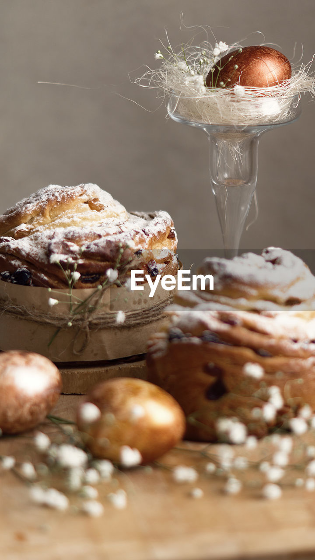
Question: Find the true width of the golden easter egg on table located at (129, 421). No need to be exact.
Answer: Roughly 5 centimetres

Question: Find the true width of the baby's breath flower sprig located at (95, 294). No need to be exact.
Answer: Roughly 5 centimetres

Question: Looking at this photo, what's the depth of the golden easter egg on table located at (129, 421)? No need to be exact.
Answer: Roughly 48 centimetres

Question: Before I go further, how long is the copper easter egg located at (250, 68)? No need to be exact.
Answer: Roughly 6 centimetres

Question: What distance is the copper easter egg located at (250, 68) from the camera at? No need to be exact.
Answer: Roughly 65 centimetres

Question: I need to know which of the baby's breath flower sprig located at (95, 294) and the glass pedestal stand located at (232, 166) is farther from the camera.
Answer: The glass pedestal stand

